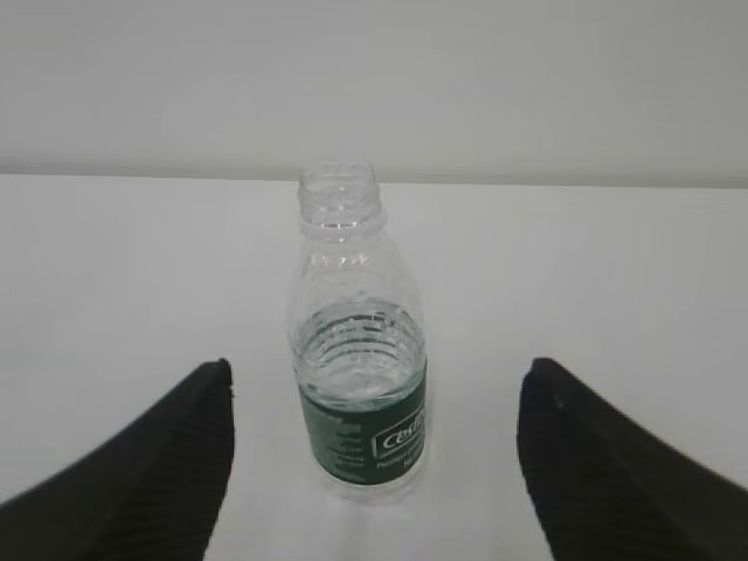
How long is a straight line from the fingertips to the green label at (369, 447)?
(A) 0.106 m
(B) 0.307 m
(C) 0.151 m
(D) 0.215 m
(C) 0.151 m
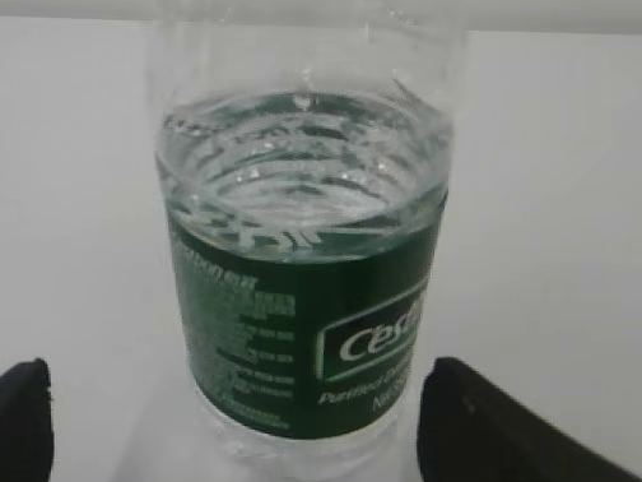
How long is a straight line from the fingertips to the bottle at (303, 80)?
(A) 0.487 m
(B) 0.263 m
(B) 0.263 m
